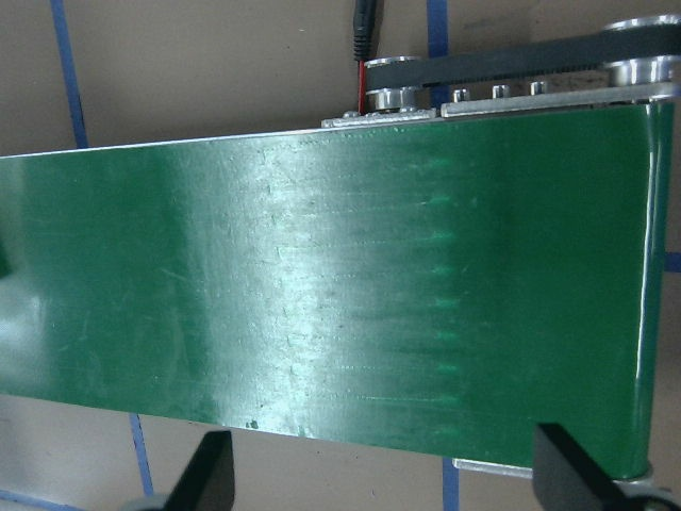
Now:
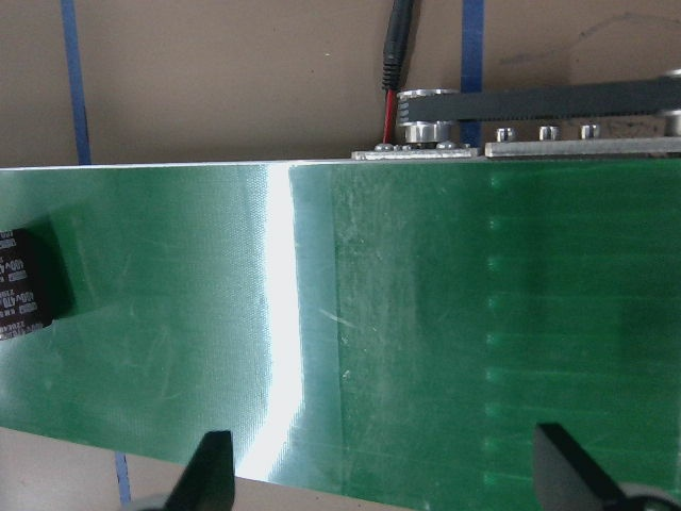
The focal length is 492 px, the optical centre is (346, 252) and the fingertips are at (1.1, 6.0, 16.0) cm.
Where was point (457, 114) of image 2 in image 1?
[420, 79]
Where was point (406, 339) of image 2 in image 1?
[384, 292]
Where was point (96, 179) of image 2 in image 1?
[92, 161]
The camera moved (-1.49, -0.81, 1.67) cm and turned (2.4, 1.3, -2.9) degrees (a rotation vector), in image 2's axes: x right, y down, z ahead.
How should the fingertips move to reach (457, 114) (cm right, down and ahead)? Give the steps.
In image 1: (420, 79)
Lens distortion: small
Without the rotation = (420, 79) rotated by (-2.4, -1.3, 2.9) degrees = (416, 106)
Parallax in x = 416 - 457 = -41 px
Pixels from centre = 416 - 346 = 70 px
Depth = (focal length * move right - pixels from centre * move ahead) / parallax = (492 * (-1.49) - 70 * 1.67) / (-41) = (-733.08 - 116.9) / (-41) = -849.98 / (-41) = 20.7 cm
Right of the camera = (x - centre x) * depth / focal length = (457 - 346) * 20.7 / 492 = 4.7 cm
Down from the camera = (y - centre y) * depth / focal length = (114 - 252) * 20.7 / 492 = -5.8 cm
Offset = (right, down, depth) - fingertips = (4.7, -5.8, 20.7) - (1.1, 6.0, 16.0) = (3.6, -11.8, 4.7) cm
Would closing now pinch that exact spot? no
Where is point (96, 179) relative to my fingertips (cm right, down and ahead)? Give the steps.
In image 1: (92, 161)
Lens distortion: small
Without the rotation = (92, 161) rotated by (-2.4, -1.3, 2.9) degrees = (84, 168)
Parallax in x = 84 - 96 = -12 px
Pixels from centre = 84 - 346 = -262 px
Depth = (focal length * move right - pixels from centre * move ahead) / parallax = (492 * (-1.49) - (-262) * 1.67) / (-12) = (-733.08 - (-437.54)) / (-12) = -295.54 / (-12) = 24.6 cm
Right of the camera = (x - centre x) * depth / focal length = (96 - 346) * 24.6 / 492 = -12.5 cm
Down from the camera = (y - centre y) * depth / focal length = (179 - 252) * 24.6 / 492 = -3.7 cm
Offset = (right, down, depth) - fingertips = (-12.5, -3.7, 24.6) - (1.1, 6.0, 16.0) = (-13.6, -9.7, 8.6) cm
Would closing now pinch that exact spot? no
